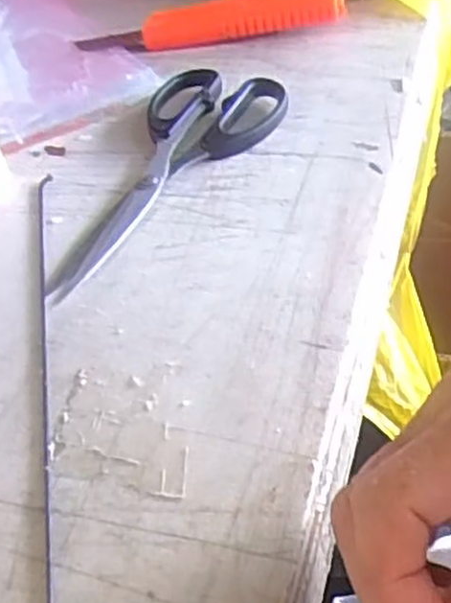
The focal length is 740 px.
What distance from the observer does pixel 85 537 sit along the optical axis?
0.24 m

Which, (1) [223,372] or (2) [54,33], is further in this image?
(2) [54,33]

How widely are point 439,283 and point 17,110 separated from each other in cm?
51.2

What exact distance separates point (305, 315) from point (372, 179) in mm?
96

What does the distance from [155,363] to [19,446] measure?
0.196 feet

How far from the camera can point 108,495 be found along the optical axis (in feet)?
0.84

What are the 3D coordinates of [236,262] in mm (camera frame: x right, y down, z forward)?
(5, -17, 333)

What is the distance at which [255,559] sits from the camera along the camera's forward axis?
23.4 cm

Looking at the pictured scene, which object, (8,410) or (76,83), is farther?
(76,83)

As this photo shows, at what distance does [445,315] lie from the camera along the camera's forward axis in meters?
0.82

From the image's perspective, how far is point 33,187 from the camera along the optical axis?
0.39m

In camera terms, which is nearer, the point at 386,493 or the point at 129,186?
the point at 386,493

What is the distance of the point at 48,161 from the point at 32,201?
0.04 m

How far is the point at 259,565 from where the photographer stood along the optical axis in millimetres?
233

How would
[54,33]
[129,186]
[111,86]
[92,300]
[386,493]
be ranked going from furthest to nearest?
[54,33], [111,86], [129,186], [92,300], [386,493]

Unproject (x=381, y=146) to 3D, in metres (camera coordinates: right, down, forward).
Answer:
(0.080, -0.078, 0.381)

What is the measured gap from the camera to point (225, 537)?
0.24 metres

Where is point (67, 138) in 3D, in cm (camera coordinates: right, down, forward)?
(-8.7, -8.9, 42.2)

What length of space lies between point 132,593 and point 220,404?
7.8 cm

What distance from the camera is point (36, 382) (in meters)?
0.30

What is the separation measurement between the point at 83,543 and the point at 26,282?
13.8cm

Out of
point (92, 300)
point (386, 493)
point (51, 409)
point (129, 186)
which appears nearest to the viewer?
point (386, 493)

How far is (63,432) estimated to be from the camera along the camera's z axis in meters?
0.28
